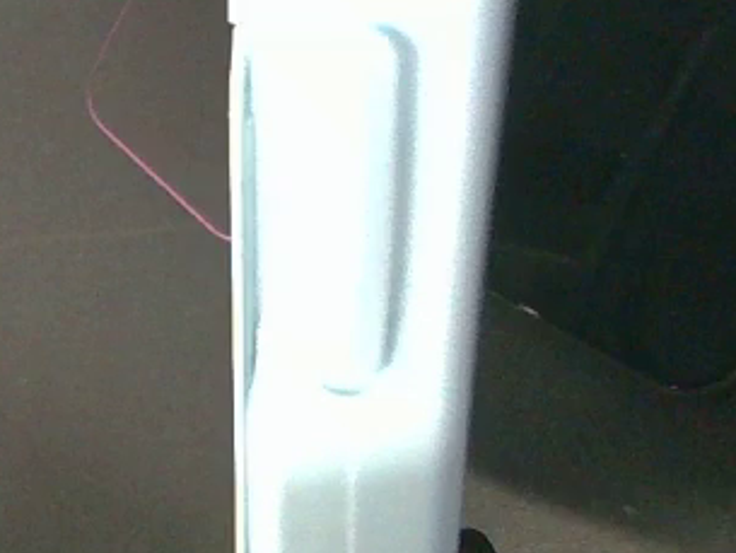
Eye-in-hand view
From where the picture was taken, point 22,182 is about 0.247 m away.
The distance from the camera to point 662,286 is 0.156 m.
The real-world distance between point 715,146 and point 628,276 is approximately 0.025 m.
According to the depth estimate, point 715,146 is 0.153 m from the camera.
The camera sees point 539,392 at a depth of 0.169 m.
